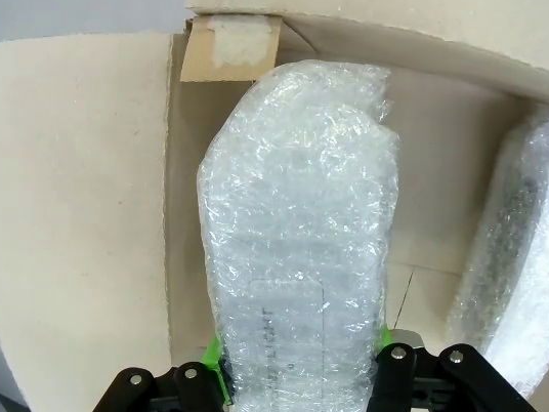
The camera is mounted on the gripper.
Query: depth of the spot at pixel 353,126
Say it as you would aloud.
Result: Four inches
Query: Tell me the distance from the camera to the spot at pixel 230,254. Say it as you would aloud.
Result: Four inches
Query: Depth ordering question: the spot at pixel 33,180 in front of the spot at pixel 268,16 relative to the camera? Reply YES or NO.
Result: NO
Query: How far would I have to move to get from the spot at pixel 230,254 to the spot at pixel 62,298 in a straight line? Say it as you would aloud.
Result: Five inches
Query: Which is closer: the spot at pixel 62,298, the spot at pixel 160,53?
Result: The spot at pixel 160,53
